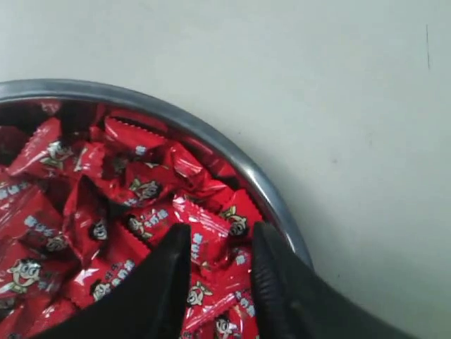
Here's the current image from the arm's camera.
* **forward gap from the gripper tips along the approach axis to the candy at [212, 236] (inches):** 1.3
